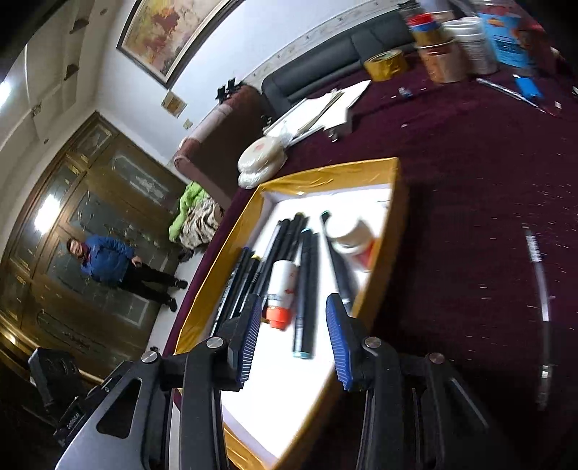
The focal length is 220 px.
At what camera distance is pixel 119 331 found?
80.30 inches

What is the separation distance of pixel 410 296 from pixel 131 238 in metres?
3.101

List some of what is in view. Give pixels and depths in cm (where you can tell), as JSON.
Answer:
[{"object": "tape roll", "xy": [385, 65], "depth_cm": 34.0}, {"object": "tube", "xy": [284, 286], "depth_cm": 21.3}, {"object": "loose pen", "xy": [538, 268]}]

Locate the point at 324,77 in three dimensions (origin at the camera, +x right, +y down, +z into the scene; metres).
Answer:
(0.225, -1.088, 1.129)

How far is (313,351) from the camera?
0.576 ft

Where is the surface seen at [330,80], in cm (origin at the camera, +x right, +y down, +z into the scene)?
(25.7, -105.1, 112.4)

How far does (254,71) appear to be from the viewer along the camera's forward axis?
141.6 centimetres

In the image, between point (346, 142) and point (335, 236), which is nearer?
point (335, 236)

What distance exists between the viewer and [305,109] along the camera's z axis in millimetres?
518

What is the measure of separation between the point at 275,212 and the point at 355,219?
7.73 inches

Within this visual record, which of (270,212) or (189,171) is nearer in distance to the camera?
(270,212)

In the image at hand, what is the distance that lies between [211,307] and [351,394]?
8.70 inches

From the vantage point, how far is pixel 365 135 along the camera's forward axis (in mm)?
304

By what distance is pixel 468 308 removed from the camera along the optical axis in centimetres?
11.5

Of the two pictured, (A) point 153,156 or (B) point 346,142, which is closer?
(B) point 346,142

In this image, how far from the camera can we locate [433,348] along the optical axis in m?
0.120

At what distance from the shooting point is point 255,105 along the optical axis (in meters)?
1.506

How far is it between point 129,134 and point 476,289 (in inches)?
144.43
